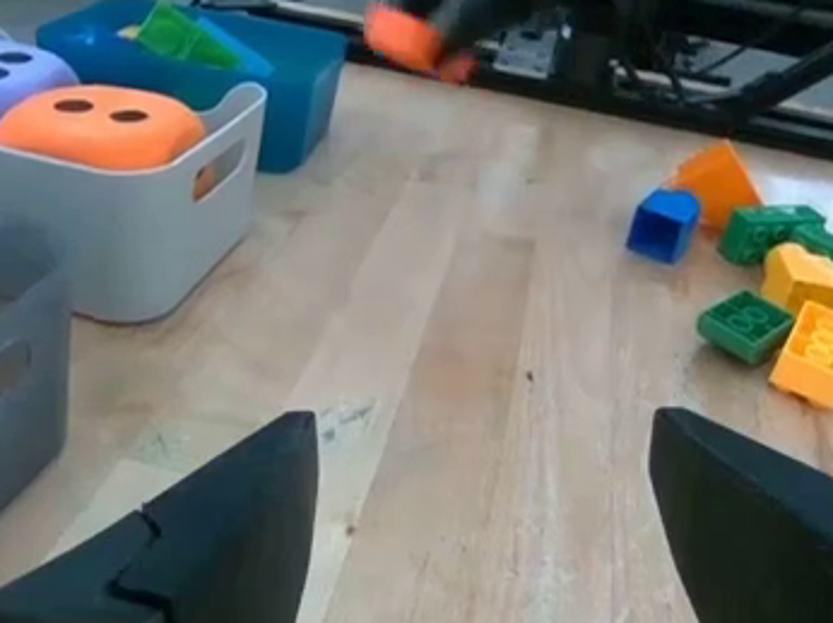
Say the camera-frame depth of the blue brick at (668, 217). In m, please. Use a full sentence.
The blue brick at (668, 217) appears at a camera distance of 0.485 m.
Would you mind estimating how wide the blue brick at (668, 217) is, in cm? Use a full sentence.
The blue brick at (668, 217) is roughly 3.7 cm across.
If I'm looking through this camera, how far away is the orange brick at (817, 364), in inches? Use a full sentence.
From the viewpoint of this photo, the orange brick at (817, 364) is 15.0 in away.
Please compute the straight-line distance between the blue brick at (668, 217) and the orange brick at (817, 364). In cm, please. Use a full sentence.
From the blue brick at (668, 217) to the orange brick at (817, 364) it is 13.8 cm.
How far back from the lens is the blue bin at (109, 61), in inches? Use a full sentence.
Looking through the camera, the blue bin at (109, 61) is about 19.5 in away.
